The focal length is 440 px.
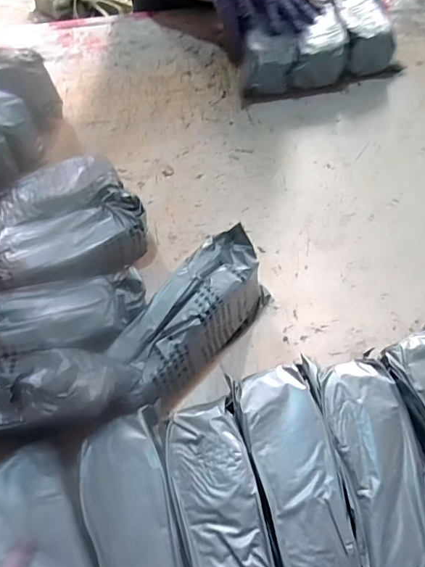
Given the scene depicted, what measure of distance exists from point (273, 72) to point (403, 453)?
69.0 cm

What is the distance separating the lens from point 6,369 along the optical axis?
51.7 centimetres

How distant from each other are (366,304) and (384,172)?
0.260 m

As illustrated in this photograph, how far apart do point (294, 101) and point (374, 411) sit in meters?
0.633

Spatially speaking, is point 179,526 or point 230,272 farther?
point 230,272

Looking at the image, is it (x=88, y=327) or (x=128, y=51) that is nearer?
(x=88, y=327)

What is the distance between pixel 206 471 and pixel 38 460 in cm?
19.5

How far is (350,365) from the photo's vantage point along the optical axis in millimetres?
561

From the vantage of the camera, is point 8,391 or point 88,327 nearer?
point 8,391

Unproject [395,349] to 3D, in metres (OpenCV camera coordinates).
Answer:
(0.229, 0.082, 0.558)

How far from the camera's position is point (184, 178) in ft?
2.638

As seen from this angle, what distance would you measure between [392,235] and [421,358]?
0.856ft

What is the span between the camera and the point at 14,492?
19.12 inches

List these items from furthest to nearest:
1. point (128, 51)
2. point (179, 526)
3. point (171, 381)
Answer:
point (128, 51)
point (171, 381)
point (179, 526)

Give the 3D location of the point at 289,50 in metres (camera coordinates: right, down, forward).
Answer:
(0.144, -0.435, 0.833)

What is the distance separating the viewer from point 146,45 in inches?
38.06

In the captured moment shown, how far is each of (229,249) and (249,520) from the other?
0.331 meters

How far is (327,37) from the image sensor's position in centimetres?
84.6

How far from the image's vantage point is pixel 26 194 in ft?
2.255

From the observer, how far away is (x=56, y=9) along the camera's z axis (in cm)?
226.2

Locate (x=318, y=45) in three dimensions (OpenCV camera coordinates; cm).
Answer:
(19.8, -44.7, 83.9)

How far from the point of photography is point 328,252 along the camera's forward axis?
722 millimetres

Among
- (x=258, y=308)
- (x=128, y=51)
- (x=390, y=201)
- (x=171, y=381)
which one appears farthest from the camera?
(x=128, y=51)
